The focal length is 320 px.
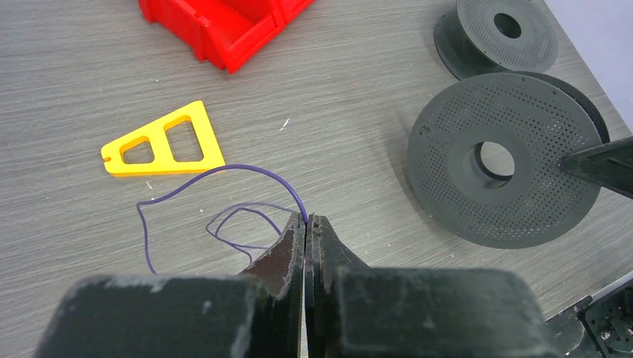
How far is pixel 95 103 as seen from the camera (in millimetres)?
391

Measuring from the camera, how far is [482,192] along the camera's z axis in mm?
370

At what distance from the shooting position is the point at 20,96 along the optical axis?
1.219 feet

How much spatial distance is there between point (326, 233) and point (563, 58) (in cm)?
79.3

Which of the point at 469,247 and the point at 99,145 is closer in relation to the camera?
the point at 99,145

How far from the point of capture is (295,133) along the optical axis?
445mm

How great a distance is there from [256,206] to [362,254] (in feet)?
0.48

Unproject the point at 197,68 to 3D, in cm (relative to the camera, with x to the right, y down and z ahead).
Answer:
(-16.4, -15.2, 44.1)

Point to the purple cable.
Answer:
(239,166)

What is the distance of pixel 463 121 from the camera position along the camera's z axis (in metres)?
0.36

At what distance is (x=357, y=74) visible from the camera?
508mm

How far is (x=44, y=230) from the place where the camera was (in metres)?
0.33

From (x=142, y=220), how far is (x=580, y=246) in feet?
2.07

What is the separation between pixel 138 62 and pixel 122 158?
0.14 meters

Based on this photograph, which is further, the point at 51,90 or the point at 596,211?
the point at 596,211

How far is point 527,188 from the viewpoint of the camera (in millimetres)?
335

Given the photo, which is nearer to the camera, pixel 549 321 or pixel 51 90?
pixel 51 90

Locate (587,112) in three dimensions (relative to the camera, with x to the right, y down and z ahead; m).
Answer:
(0.245, -0.061, 0.289)
